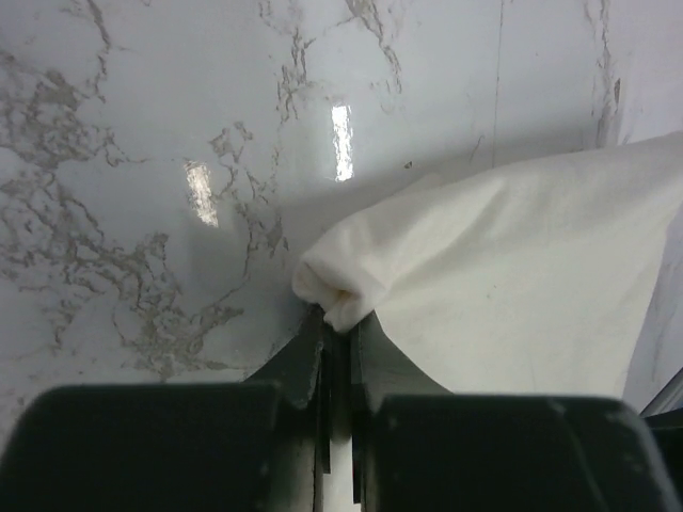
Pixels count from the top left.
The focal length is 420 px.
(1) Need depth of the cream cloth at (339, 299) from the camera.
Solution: approx. 13.2 centimetres
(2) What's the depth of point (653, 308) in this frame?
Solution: approx. 40.2 centimetres
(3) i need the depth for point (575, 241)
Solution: approx. 20.1 centimetres
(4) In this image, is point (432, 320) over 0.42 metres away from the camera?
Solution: no
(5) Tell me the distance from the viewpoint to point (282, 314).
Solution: approx. 14.4 centimetres
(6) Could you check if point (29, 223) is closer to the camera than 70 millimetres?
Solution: no
